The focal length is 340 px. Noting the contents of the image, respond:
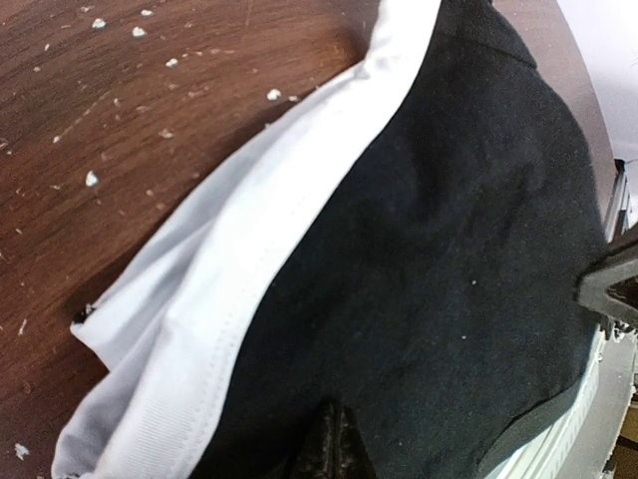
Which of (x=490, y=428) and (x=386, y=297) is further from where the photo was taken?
(x=490, y=428)

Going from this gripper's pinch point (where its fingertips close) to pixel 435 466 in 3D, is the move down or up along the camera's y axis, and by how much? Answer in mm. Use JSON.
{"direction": "down", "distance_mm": 45}

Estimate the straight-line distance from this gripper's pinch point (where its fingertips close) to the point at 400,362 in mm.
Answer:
32

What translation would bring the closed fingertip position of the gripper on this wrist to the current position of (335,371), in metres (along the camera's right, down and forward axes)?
(0.001, -0.016, 0.002)

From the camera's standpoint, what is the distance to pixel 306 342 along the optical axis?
91 millimetres

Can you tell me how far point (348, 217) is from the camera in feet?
0.320

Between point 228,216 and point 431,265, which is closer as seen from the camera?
point 228,216

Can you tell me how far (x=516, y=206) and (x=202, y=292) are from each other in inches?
5.89

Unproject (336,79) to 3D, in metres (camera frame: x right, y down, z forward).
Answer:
(0.003, -0.054, 0.098)

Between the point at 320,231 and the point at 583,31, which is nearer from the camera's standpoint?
the point at 320,231

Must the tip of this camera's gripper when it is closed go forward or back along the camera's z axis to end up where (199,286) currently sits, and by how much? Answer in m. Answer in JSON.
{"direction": "back", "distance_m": 0.025}

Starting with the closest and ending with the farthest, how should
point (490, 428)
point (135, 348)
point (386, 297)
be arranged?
1. point (135, 348)
2. point (386, 297)
3. point (490, 428)

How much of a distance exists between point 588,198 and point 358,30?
19.5cm

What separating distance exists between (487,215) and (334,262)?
81mm

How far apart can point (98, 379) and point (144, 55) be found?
0.273 ft

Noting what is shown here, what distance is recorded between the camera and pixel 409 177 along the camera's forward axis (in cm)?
10.9

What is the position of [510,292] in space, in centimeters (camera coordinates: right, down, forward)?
(8.9, 2.1, 14.7)

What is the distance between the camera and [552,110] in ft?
0.587

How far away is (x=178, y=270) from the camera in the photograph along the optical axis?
7.0 cm

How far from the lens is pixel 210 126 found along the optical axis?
8.0cm

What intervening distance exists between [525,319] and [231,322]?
0.499 ft

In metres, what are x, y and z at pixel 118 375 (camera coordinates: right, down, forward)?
(-0.046, 0.028, 0.060)

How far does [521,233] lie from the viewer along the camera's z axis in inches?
6.01

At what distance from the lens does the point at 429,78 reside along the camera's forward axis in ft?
0.381

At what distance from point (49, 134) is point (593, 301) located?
0.206 metres

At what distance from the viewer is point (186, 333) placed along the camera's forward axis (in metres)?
0.066

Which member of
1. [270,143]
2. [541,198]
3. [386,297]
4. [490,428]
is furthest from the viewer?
[541,198]
